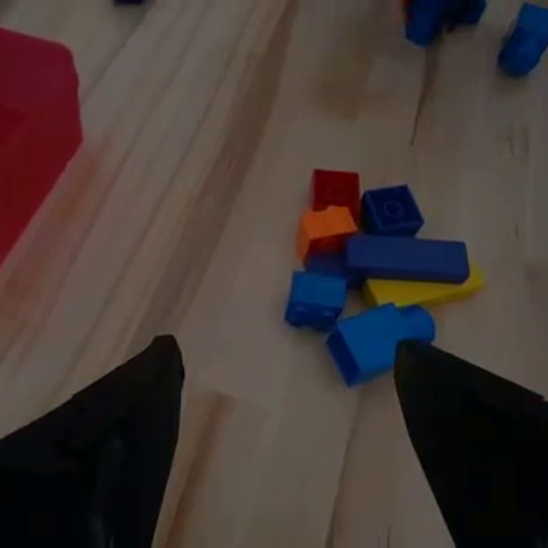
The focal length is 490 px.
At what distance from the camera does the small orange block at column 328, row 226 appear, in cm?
31.2 centimetres

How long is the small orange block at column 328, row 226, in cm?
3.7 centimetres

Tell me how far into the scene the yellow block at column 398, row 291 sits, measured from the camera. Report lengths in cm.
31.0 centimetres

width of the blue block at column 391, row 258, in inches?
1.1 inches

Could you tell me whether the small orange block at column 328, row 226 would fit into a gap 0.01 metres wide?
no

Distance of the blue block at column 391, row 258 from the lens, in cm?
30.7 centimetres

